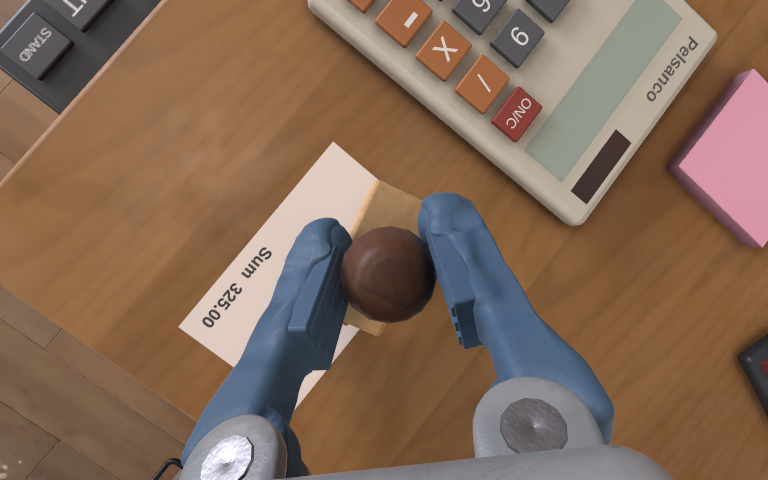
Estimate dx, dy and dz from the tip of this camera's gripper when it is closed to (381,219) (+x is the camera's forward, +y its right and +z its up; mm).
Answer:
(21, -2, 7)

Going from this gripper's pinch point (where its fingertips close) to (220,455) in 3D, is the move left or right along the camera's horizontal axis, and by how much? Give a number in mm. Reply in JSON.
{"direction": "left", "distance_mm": 29}

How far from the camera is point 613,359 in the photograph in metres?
0.25

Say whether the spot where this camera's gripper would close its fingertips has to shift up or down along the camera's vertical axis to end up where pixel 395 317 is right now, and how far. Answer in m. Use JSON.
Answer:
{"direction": "down", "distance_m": 0.020}

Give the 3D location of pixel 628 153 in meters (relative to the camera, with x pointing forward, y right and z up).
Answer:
(0.226, 0.136, 0.048)

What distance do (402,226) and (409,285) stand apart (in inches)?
1.89

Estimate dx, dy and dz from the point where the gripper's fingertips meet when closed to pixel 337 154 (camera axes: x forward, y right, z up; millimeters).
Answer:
(97, -26, 46)

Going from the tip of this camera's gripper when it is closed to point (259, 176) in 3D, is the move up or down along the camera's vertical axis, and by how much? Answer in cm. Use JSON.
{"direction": "up", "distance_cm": 3.3}

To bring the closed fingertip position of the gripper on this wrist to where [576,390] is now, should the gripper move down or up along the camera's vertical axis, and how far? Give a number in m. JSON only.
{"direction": "down", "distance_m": 0.025}

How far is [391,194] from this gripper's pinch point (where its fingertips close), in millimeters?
26

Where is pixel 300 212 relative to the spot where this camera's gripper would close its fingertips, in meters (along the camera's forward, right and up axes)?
(0.095, -0.046, 0.014)

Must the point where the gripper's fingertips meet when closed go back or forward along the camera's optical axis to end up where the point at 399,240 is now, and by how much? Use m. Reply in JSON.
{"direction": "back", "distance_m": 0.021}

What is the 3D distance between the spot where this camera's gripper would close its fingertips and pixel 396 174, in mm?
108

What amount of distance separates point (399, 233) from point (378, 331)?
0.05m

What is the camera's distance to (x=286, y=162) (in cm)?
21.7

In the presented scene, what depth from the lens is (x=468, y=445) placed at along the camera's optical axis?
0.778 ft

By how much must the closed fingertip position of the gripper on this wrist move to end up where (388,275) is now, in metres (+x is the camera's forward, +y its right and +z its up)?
(-0.024, 0.000, -0.009)

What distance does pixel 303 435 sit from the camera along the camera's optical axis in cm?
22.4

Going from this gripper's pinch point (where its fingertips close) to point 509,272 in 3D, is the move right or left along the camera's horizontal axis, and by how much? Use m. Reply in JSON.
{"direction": "right", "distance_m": 0.026}

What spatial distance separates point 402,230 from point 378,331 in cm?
5.2
